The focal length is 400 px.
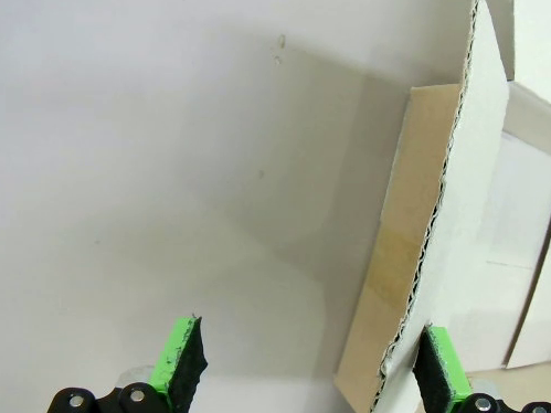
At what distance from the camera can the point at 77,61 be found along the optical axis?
225 millimetres

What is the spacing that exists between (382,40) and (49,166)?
0.252m

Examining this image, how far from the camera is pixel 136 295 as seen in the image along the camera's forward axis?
262 millimetres

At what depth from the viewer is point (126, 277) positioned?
25.8cm

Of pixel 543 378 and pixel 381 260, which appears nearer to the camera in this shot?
pixel 381 260

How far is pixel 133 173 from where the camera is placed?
0.248m

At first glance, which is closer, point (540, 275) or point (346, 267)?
point (346, 267)

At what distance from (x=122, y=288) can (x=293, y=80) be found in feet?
0.607

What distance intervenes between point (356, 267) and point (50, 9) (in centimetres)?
29.2

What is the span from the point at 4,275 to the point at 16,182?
0.216 feet

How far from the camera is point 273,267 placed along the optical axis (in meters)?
0.286

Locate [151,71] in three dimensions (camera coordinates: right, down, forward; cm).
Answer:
(-8.0, -8.8, 24.1)

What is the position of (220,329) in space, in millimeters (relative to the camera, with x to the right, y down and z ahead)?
(-41, 90, 283)

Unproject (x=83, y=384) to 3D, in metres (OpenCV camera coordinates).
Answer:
(-0.148, 0.133, 0.260)

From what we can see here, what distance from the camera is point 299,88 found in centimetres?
26.9

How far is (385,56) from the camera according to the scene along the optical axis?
282mm

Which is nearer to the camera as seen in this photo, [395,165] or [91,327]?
[91,327]

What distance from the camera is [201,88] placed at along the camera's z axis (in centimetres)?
25.1

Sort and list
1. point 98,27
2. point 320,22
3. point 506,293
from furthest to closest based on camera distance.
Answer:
point 506,293 → point 320,22 → point 98,27

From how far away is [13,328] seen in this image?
9.40 inches

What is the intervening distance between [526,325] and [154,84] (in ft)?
1.438

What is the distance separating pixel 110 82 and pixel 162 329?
17.3cm

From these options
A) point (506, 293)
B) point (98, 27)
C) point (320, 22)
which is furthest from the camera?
point (506, 293)
